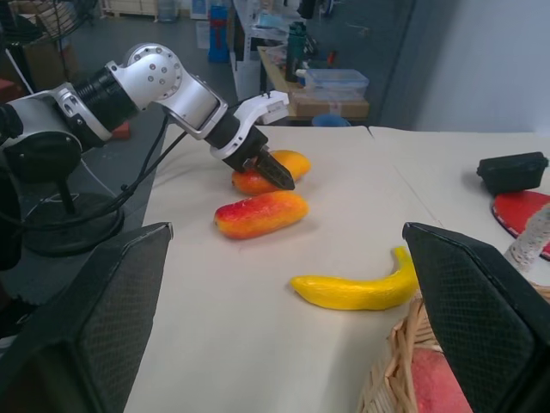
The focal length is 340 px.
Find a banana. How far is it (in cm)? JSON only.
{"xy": [333, 292], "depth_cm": 32.7}
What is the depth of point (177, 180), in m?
0.484
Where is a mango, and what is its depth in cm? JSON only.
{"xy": [262, 214], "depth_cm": 39.0}
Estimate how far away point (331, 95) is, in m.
1.194
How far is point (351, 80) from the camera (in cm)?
118.5
